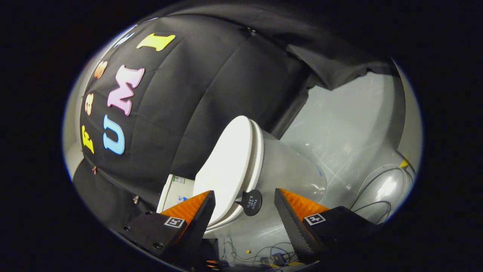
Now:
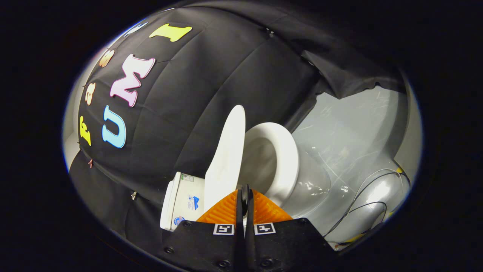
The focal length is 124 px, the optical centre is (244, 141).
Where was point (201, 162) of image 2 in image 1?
[194, 165]
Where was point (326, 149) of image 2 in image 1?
[320, 145]
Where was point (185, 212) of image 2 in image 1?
hidden
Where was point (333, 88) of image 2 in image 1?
[324, 80]
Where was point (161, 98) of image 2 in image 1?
[153, 105]
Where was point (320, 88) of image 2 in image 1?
[311, 81]
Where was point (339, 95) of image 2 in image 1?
[330, 86]
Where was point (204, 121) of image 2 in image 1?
[194, 124]
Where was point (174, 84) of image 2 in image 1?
[163, 91]
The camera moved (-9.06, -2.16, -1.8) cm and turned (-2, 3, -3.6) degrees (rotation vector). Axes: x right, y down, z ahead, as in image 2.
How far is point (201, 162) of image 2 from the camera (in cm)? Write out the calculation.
Match in image 1: (194, 165)
Lens distortion: too large to triangulate
Estimated depth: about 79.5 cm
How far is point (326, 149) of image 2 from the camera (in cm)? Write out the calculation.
Match in image 1: (320, 145)
Lens distortion: too large to triangulate
Estimated depth: about 49.7 cm
